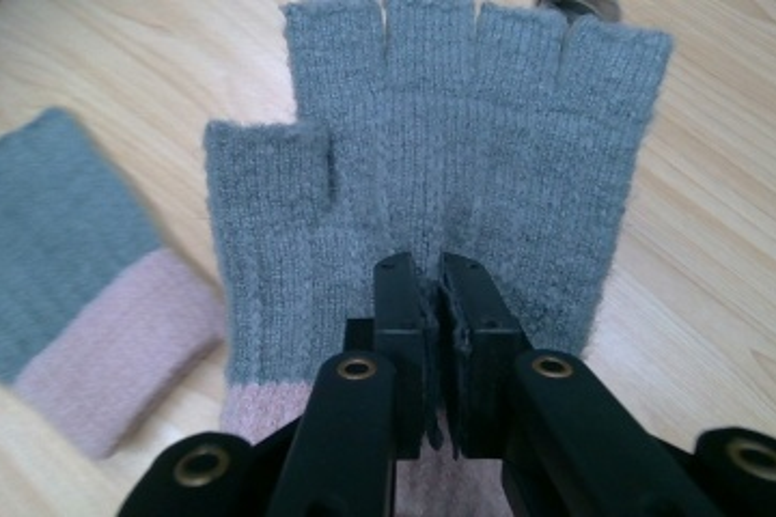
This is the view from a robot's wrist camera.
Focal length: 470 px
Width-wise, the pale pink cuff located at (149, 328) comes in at 0.05 metres.
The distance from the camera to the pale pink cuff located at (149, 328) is 0.20 metres.
